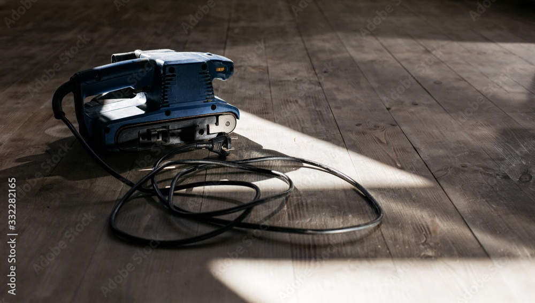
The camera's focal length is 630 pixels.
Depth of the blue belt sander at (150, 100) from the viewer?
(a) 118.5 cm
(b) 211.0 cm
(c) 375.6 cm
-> (a) 118.5 cm
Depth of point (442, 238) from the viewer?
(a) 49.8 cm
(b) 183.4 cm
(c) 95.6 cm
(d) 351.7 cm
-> (c) 95.6 cm
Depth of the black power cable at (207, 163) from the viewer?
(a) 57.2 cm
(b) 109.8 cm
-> (b) 109.8 cm
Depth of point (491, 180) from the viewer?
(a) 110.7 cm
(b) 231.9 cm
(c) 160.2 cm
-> (a) 110.7 cm
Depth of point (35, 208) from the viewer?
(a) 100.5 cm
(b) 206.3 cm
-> (a) 100.5 cm
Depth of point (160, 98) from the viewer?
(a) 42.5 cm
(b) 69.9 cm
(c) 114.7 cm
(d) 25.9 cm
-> (c) 114.7 cm
